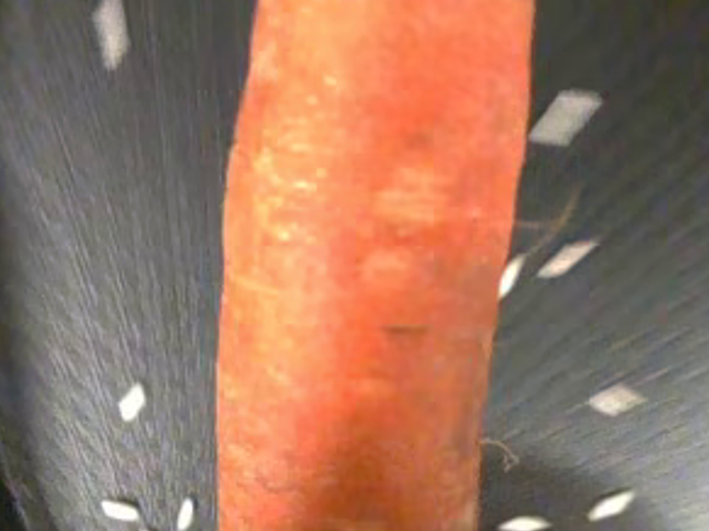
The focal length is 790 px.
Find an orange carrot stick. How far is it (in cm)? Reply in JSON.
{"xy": [386, 101], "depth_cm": 7.1}
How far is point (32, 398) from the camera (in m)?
0.152
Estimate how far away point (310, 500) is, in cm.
7.6
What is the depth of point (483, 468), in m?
0.157
